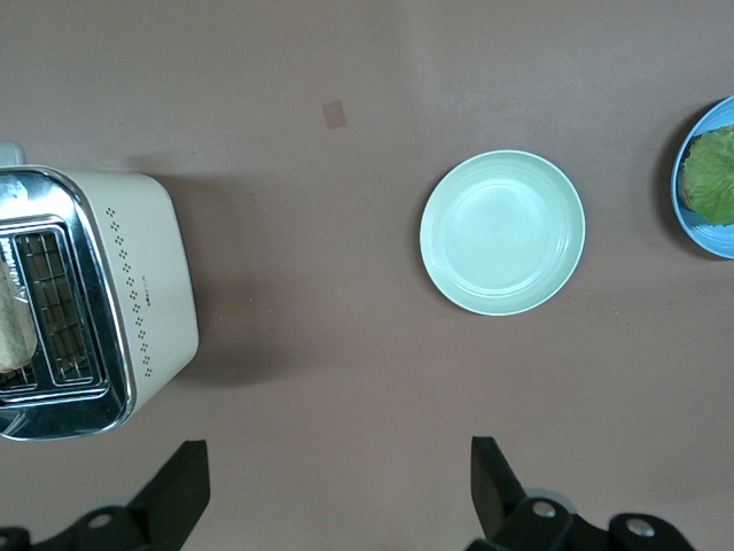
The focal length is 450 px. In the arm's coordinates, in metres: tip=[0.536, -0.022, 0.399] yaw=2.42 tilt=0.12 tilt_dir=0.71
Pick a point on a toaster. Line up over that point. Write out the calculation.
Toaster: pixel (98, 312)
Spot straight below the gripper: (367, 262)
Error right in the picture ~ -0.235 m
Error up in the picture ~ -0.010 m
Picture right, in the arm's axes = (cos(yaw), sin(yaw)) = (cos(2.42), sin(2.42)) = (-0.751, 0.661)
Picture up, in the arm's axes = (-sin(yaw), cos(yaw)) = (-0.661, -0.751)
Move = error right * picture right + error up * picture up = -0.235 * (-0.751, 0.661) + (-0.010) * (-0.661, -0.751) = (0.183, -0.148) m
New position = tip + move = (0.536, -0.022) + (0.183, -0.148) = (0.719, -0.170) m
Distance to move = sqrt(0.183**2 + (-0.148)**2) = 0.235 m
Lined up to begin with (within 0.02 m)? 0.235 >= 0.02, so no
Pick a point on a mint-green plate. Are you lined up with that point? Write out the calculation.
Mint-green plate: pixel (502, 224)
Spot straight below the gripper: (367, 262)
Error right in the picture ~ 0.167 m
Error up in the picture ~ 0.046 m
Picture right, in the arm's axes = (cos(yaw), sin(yaw)) = (cos(2.42), sin(2.42)) = (-0.751, 0.661)
Picture up, in the arm's axes = (-sin(yaw), cos(yaw)) = (-0.661, -0.751)
Move = error right * picture right + error up * picture up = 0.167 * (-0.751, 0.661) + 0.046 * (-0.661, -0.751) = (-0.156, 0.076) m
New position = tip + move = (0.536, -0.022) + (-0.156, 0.076) = (0.380, 0.054) m
Distance to move = sqrt((-0.156)**2 + 0.076**2) = 0.174 m
Lined up (within 0.02 m)? 0.174 >= 0.02, so no
